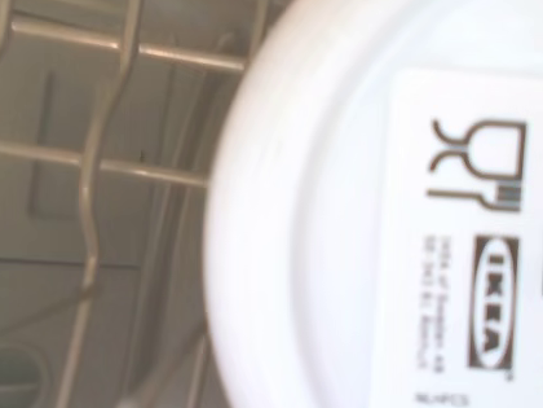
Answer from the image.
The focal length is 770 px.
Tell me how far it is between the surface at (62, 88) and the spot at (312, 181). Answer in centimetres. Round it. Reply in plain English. My estimate is 24cm.
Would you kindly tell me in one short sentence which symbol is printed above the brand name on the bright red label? The label is actually white rather than red, and it shows a glass and fork symbol.
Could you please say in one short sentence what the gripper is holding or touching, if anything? No gripper fingers are in view, so I can't tell whether it is holding or touching anything.
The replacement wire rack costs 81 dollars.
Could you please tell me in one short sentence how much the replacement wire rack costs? The replacement wire rack costs 81 dollars.
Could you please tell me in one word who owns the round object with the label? Unknown
